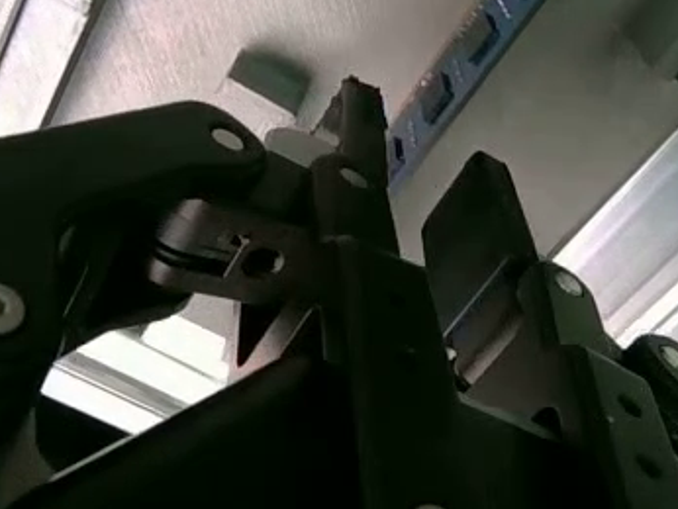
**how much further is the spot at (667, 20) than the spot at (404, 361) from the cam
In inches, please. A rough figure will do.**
About 2 in.

